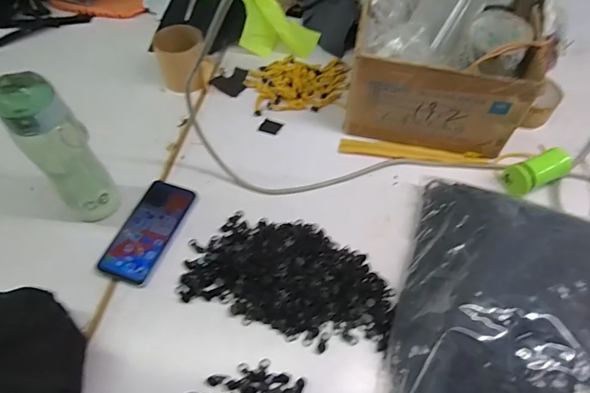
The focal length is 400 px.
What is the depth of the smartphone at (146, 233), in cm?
56.3
